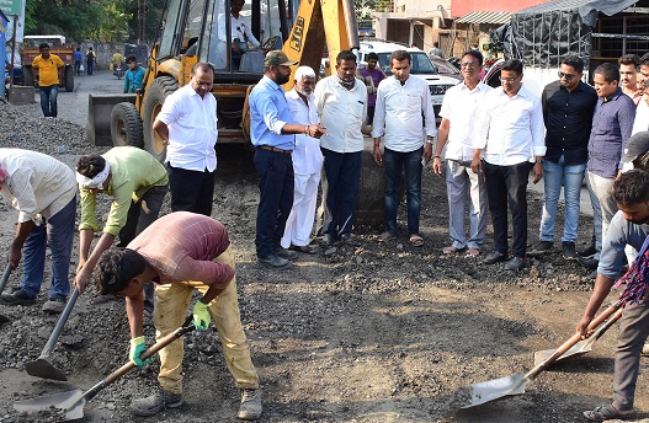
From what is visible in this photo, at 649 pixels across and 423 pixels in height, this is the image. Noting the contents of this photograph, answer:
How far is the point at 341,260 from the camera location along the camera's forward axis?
726cm

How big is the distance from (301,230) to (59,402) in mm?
3318

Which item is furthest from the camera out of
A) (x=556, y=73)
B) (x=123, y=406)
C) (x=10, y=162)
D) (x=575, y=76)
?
(x=556, y=73)

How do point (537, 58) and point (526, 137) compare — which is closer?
point (526, 137)

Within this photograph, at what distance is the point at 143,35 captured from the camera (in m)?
52.4

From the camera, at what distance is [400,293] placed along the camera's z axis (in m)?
6.52

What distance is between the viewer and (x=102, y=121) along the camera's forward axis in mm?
13323

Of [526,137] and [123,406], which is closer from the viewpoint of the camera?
[123,406]

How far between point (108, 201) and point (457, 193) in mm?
4573

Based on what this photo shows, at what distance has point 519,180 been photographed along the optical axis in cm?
698

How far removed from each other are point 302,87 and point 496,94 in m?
1.70

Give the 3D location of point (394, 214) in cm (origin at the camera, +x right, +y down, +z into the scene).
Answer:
(67, 3, 781)

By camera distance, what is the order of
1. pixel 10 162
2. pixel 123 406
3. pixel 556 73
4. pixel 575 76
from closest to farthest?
pixel 123 406 → pixel 10 162 → pixel 575 76 → pixel 556 73

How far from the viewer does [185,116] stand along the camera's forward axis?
21.4 feet

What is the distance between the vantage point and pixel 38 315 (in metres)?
5.76

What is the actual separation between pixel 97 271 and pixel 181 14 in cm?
652

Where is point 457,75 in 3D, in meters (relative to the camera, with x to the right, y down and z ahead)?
(3.04, -3.11, 18.52)

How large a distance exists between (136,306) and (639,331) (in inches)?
104

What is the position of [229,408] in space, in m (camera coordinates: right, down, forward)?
(-0.52, 1.09, 4.59)

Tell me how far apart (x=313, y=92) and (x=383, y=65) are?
1014cm

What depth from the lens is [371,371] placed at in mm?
5036

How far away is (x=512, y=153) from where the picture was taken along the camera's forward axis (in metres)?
6.94
